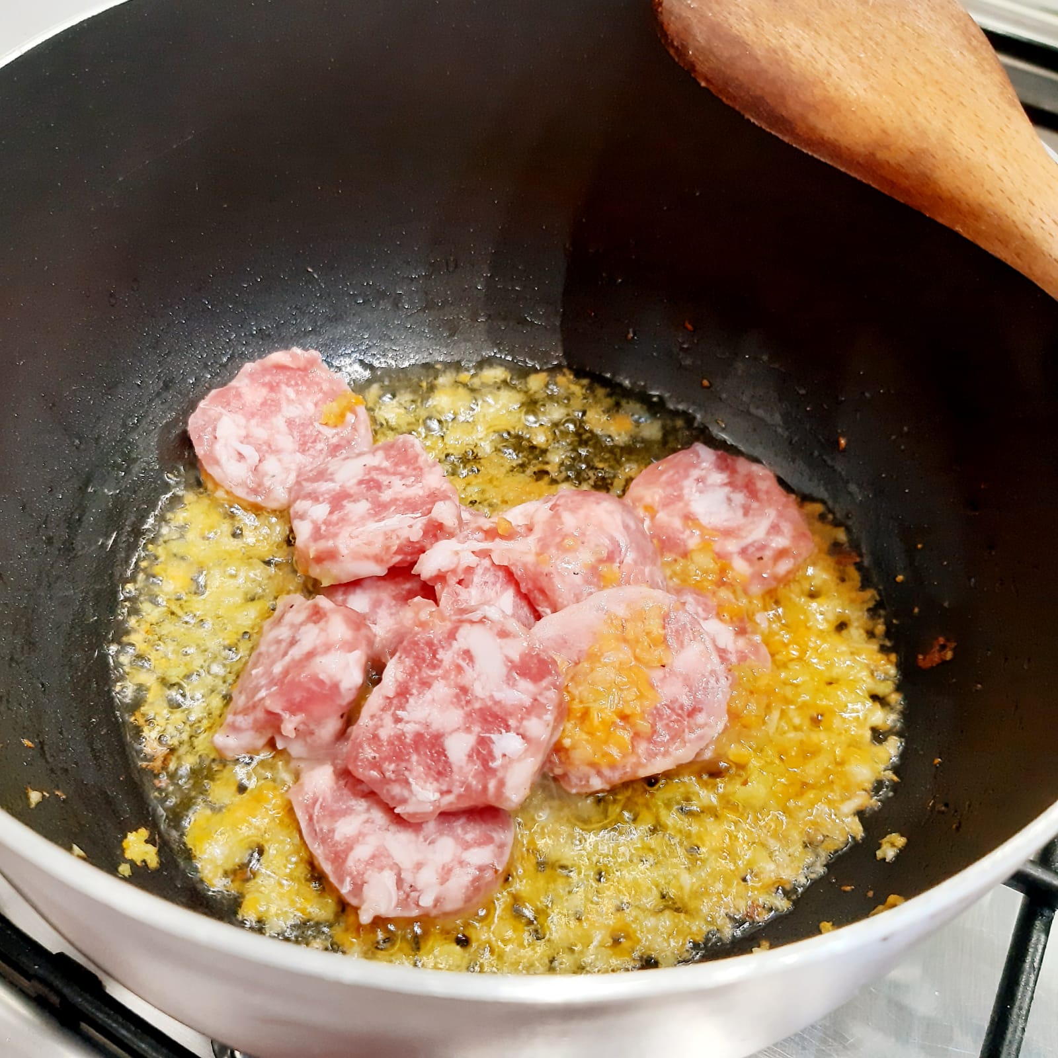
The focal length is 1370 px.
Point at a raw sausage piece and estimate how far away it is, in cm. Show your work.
Pixel: (398, 849)
Endpoints: (294, 813), (497, 881)
Apparent span = √((497 - 294)² + (881 - 813)²) = 214 px
True span ≈ 3.7 cm
Distance from the camera = focal length · true span / apparent span = 1370 · 3.7 / 214 = 23.7 cm
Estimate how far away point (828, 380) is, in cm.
29.8
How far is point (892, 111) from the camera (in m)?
0.24
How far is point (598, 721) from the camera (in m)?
0.25
